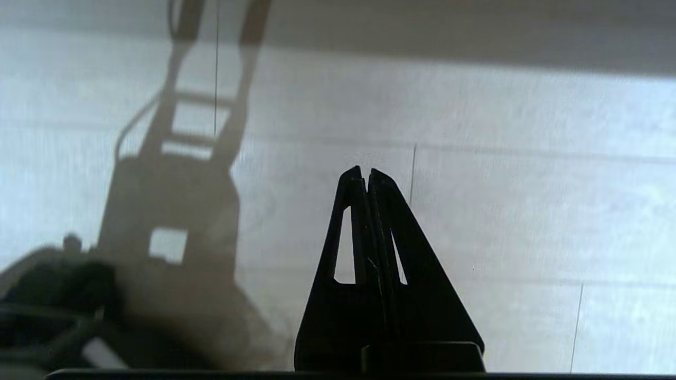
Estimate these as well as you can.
the spot at <470, 287> depth from viewpoint: 494 millimetres
distance the spot at <568, 319> to the spot at <655, 130>: 299 millimetres
the spot at <608, 139> depth from viewpoint: 476 millimetres
point-to-point distance the spot at <608, 139>–the spot at <114, 236>: 719 millimetres
true distance the spot at <394, 167> to the spot at <470, 287>: 209 millimetres
distance from camera to the spot at <655, 130>: 477 millimetres
depth of the spot at <144, 152>: 473 millimetres
